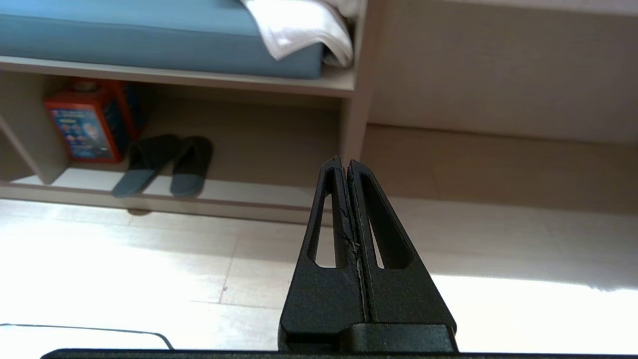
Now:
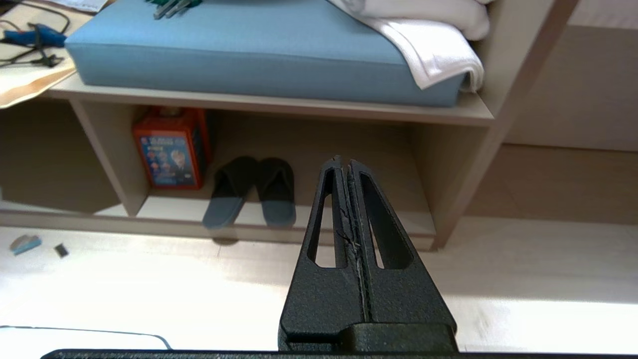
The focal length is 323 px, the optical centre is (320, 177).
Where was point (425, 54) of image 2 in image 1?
[277, 26]
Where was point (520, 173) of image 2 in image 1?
[448, 158]
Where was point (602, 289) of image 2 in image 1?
[499, 267]
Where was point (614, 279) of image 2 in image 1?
[513, 258]
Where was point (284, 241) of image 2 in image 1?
[194, 212]
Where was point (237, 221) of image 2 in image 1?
[146, 192]
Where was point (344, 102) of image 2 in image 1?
[212, 73]
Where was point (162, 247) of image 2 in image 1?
[77, 215]
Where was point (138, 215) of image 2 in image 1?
[53, 184]
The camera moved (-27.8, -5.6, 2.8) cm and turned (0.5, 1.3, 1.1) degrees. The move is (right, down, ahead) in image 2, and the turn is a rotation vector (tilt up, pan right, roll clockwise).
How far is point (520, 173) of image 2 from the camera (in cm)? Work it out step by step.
In image 1: (448, 158)
Lens distortion: small
Corrected for the turn = (448, 158) rotated by (-0.5, -1.3, -1.1) degrees = (439, 159)
Shift in x = 439 - 520 = -81 px
Pixels from centre = 439 - 320 = 119 px
Depth = (focal length * move right - pixels from centre * move ahead) / shift = (323 * (-27.8) - 119 * 2.8) / (-81) = (-8979.4 - 333.2) / (-81) = -9312.6 / (-81) = 115.0 cm
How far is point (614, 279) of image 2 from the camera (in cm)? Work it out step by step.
In image 1: (513, 258)
Lens distortion: small
Corrected for the turn = (513, 258) rotated by (-0.5, -1.3, -1.1) degrees = (505, 256)
Shift in x = 505 - 614 = -109 px
Pixels from centre = 505 - 320 = 185 px
Depth = (focal length * move right - pixels from centre * move ahead) / shift = (323 * (-27.8) - 185 * 2.8) / (-109) = (-8979.4 - 518) / (-109) = -9497.4 / (-109) = 87.1 cm
